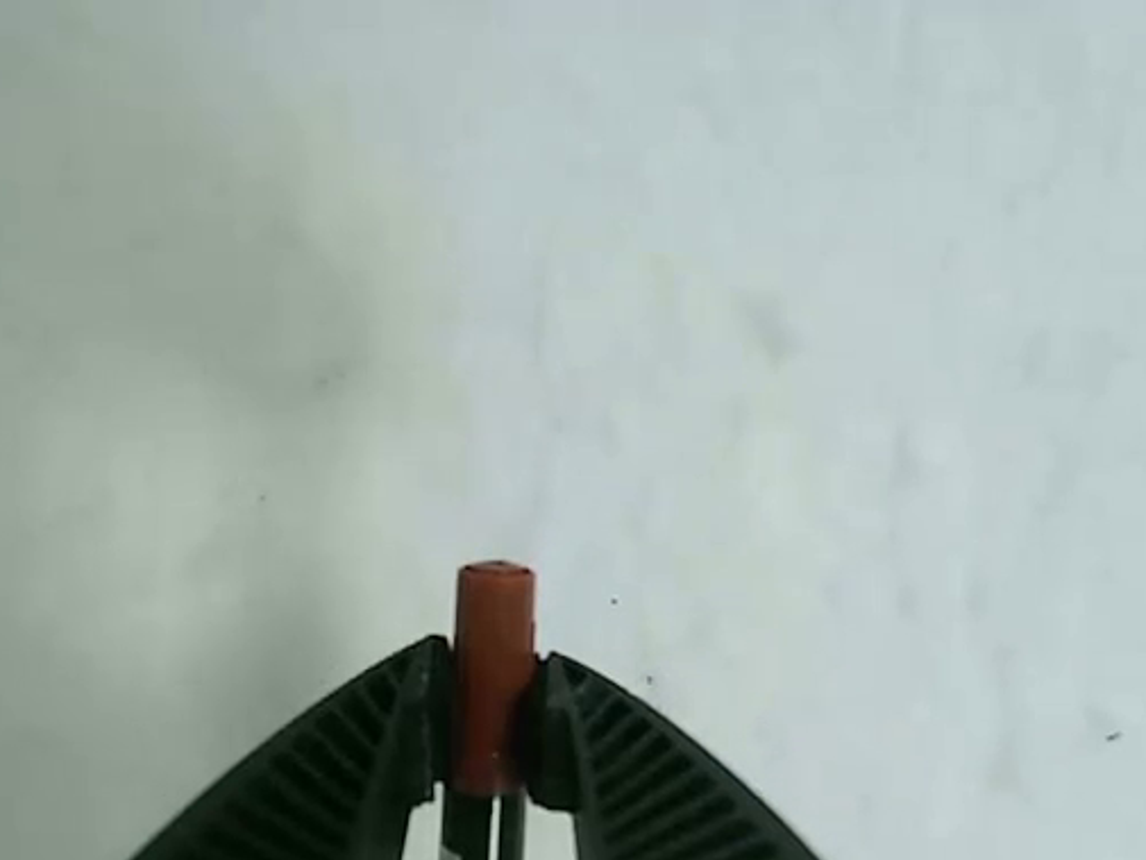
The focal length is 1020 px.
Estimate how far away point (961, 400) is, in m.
0.168
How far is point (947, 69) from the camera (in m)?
0.150
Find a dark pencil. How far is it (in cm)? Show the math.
Location: (493, 645)
Edge pixels: (442, 822), (524, 828)
Apparent size = sqrt((524 - 442)^2 + (828 - 822)^2) = 82 px
Actual size ≈ 1.1 cm
Depth = focal length * actual size / apparent size = 1020 * 1.1 / 82 = 13.7 cm
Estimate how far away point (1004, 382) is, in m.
0.167
